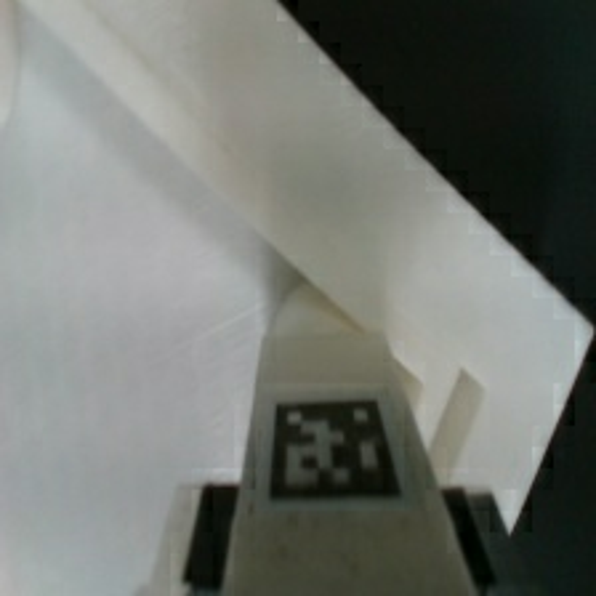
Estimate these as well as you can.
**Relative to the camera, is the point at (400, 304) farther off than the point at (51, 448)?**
no

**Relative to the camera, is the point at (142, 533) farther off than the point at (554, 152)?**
yes

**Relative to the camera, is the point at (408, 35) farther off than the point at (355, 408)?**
yes

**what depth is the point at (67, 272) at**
128 mm

